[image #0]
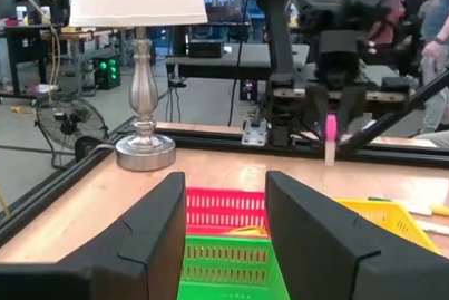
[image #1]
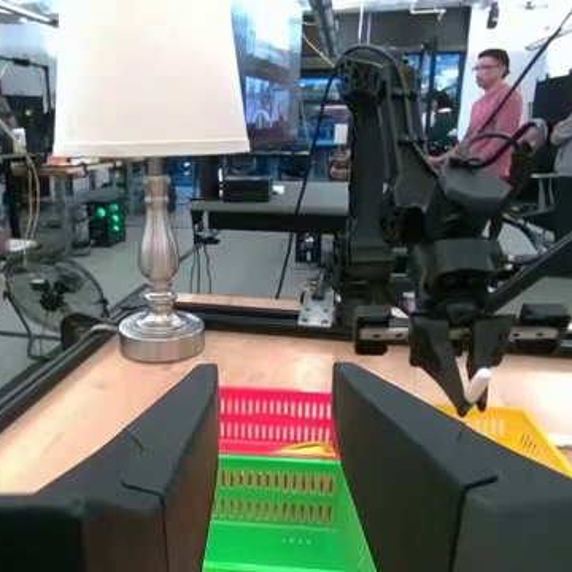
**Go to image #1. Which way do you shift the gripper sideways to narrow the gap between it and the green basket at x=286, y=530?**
Right

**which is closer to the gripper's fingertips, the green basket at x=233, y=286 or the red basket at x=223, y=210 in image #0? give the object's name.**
The green basket

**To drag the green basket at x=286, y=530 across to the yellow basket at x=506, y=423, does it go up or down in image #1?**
Up

